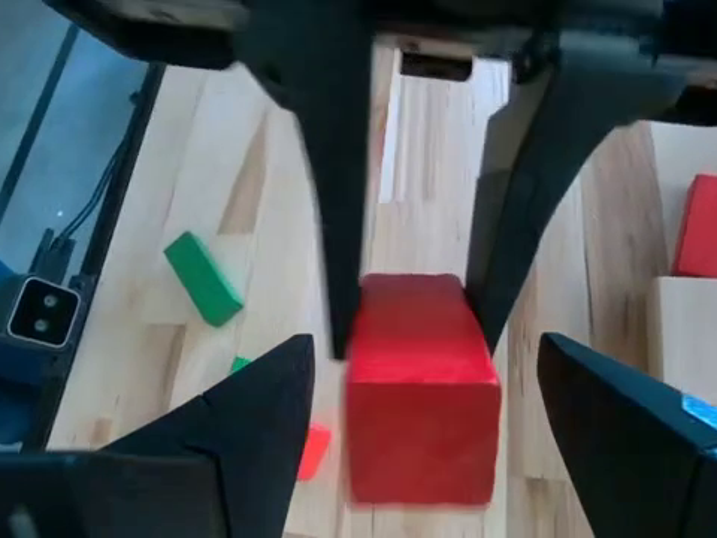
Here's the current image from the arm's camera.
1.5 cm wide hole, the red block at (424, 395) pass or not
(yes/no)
no
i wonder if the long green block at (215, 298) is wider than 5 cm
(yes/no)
no
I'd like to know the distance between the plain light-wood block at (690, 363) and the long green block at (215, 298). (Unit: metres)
0.279 m
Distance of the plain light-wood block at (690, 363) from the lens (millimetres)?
225 mm
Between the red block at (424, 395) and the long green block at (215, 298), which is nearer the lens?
the red block
